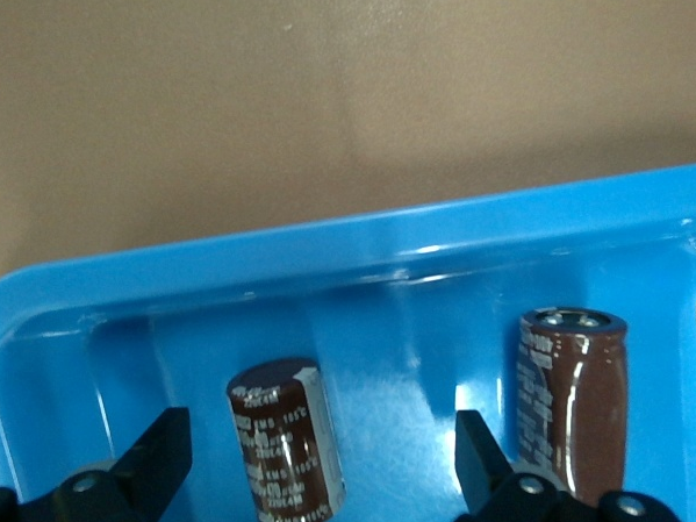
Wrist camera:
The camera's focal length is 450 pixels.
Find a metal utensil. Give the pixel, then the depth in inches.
I don't see any metal utensil in this image.

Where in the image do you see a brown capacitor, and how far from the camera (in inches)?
(280, 445), 5.1 inches

